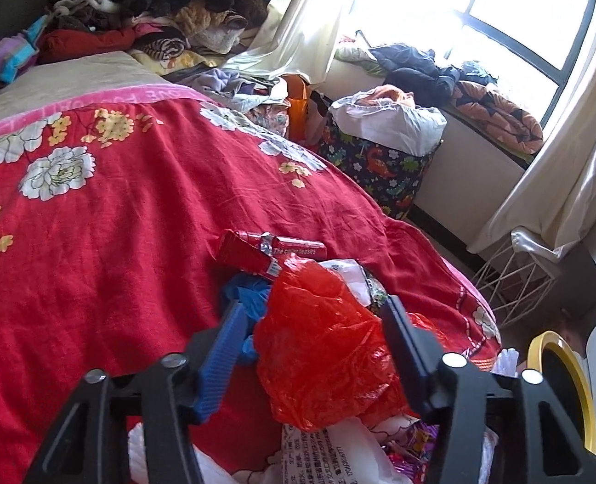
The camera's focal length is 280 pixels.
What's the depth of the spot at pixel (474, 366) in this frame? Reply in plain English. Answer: It's roughly 0.066 metres from the lens.
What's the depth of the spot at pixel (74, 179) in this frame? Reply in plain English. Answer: It's roughly 0.238 metres from the lens.
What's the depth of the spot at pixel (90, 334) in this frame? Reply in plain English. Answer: It's roughly 0.135 metres from the lens.
